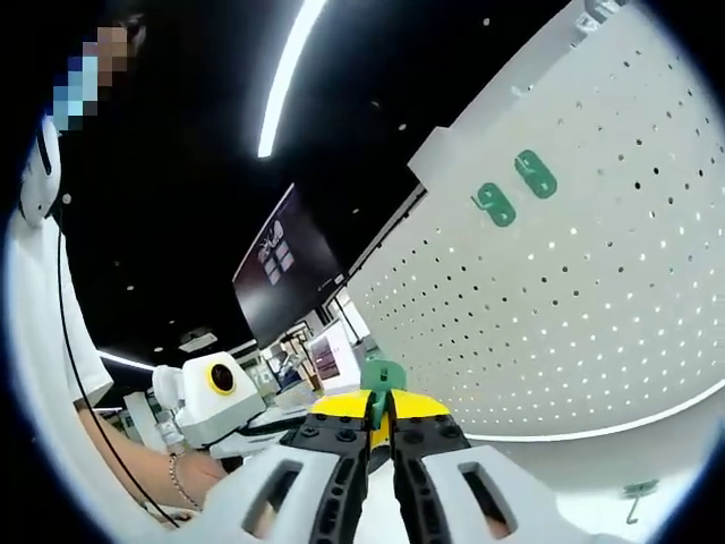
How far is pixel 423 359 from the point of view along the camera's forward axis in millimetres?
373

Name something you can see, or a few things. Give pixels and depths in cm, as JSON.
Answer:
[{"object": "board", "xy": [565, 306], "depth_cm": 17.4}, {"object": "mounted hooks", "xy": [538, 177], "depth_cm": 15.8}]

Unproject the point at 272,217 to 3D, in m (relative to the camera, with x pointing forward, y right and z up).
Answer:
(0.749, -0.354, 0.210)

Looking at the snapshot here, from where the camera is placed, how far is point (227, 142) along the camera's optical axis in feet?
5.427

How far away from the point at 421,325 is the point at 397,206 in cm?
370.6

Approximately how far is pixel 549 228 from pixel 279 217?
0.750 metres

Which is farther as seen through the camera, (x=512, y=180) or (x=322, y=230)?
(x=322, y=230)

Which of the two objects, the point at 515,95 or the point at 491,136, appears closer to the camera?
the point at 491,136

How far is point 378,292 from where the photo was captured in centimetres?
40.2

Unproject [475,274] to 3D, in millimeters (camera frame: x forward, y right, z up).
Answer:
(248, 109, 4)

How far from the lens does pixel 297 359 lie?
4.530 m

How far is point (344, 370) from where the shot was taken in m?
0.762

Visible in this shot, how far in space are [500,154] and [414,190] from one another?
3.667m

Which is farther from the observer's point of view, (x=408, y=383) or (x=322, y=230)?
(x=322, y=230)

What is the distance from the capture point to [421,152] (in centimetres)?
280.6

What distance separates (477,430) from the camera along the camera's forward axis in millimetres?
325

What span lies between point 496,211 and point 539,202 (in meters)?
0.046

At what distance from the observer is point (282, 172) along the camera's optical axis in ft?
7.991
